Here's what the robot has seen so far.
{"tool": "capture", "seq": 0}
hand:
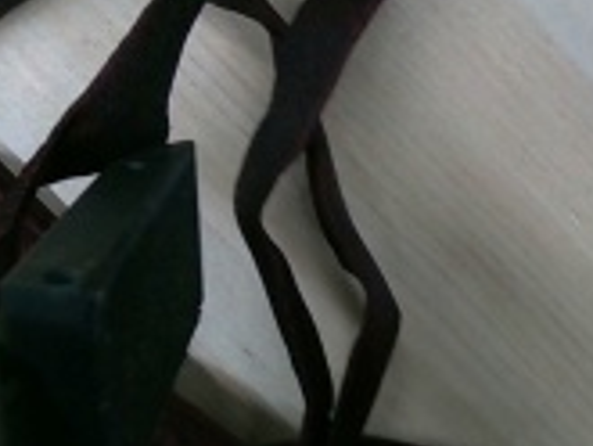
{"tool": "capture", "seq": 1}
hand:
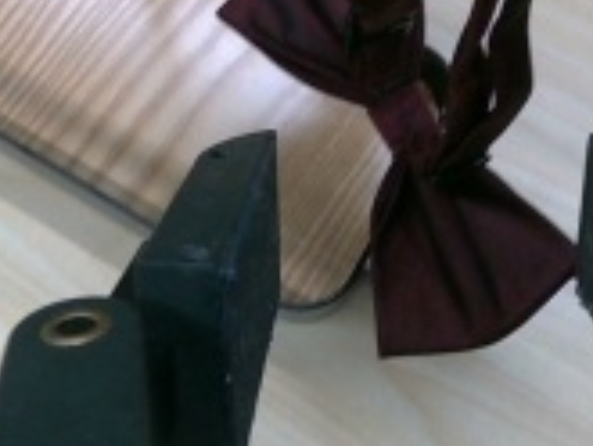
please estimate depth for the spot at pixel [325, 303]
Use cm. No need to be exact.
About 24 cm.
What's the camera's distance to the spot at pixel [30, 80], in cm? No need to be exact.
About 28 cm from the camera.
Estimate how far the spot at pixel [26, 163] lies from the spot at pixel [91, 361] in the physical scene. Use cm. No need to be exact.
Estimated: 22 cm.
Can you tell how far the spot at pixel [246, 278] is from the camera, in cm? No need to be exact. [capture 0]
That's 14 cm.
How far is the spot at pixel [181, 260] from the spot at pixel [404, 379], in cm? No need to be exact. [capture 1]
The distance is about 19 cm.
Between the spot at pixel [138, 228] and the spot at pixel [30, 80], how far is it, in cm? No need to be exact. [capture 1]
Around 7 cm, point to point.
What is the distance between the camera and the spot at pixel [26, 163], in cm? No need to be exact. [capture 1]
Depth: 27 cm.
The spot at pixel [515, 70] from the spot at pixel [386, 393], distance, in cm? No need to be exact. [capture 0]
Estimated: 6 cm.
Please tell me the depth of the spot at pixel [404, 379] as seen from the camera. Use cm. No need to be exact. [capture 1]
About 25 cm from the camera.
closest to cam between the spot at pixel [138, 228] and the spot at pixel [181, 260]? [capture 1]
The closer one is the spot at pixel [181, 260].
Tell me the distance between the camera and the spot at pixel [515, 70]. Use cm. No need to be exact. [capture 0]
It's roughly 13 cm from the lens.
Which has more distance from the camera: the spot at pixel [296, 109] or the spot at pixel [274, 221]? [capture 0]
That's the spot at pixel [274, 221].
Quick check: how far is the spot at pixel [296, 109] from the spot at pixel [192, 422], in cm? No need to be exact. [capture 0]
It comes to 6 cm.
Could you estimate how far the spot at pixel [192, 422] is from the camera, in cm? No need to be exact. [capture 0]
Roughly 14 cm from the viewpoint.
